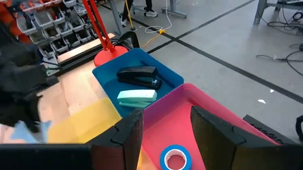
[request] Please give the horizontal and the vertical move that line up the jaws with the blue tape roll seen at (175, 158). (in m) Number only. Use signs: + is right and up.
[reply] 0.038, -0.200
[request] Side offset from my fingertips to the pink bin seen at (186, 102) in m? Number only. Count right as positive.
[reply] 0.083
[request] What distance along the pointing axis separates the jaws from the blue tape roll seen at (175, 158) in m? Number only.
[reply] 0.153
[request] What forward advance puts the fingertips level with the pink bin seen at (186, 102) in m? Number only.
[reply] 0.281
